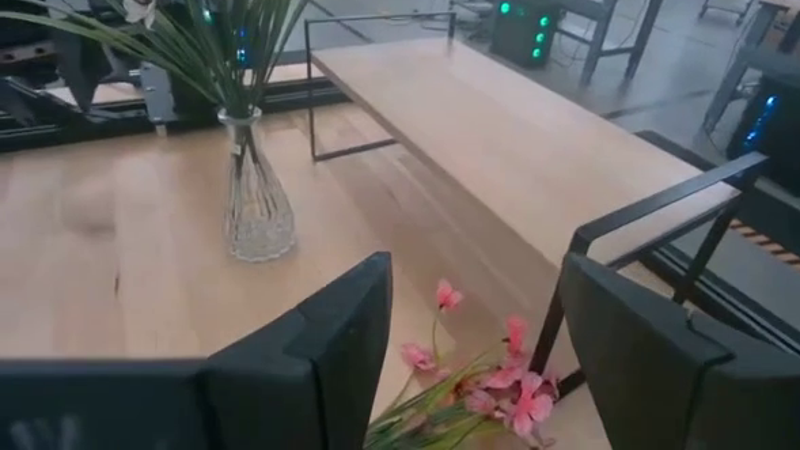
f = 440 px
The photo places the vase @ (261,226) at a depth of 42.3 centimetres.
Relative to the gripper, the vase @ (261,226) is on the left.
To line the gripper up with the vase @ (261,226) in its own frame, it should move 17.7 centimetres left and 11.5 centimetres down.
